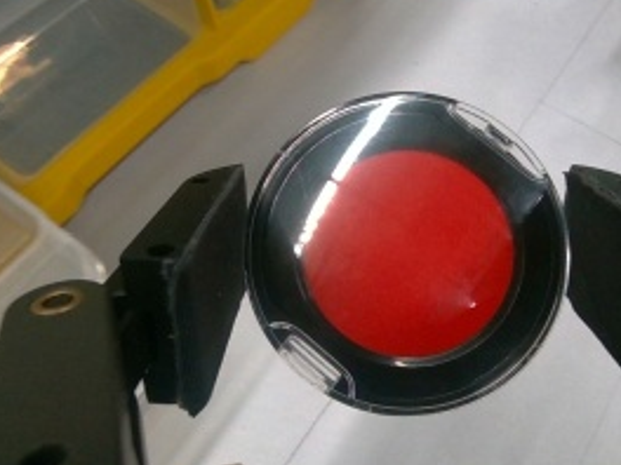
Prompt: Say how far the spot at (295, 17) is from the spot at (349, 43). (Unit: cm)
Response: 3.3 centimetres

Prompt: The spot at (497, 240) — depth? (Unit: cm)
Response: 8.7 centimetres

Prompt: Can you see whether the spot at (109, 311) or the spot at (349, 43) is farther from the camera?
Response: the spot at (349, 43)

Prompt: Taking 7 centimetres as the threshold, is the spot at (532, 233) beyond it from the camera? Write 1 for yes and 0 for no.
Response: 1

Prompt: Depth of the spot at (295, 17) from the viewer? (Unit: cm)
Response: 29.2 centimetres

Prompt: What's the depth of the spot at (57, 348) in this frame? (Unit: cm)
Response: 6.7 centimetres

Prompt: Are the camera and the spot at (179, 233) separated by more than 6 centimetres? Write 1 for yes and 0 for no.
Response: 1

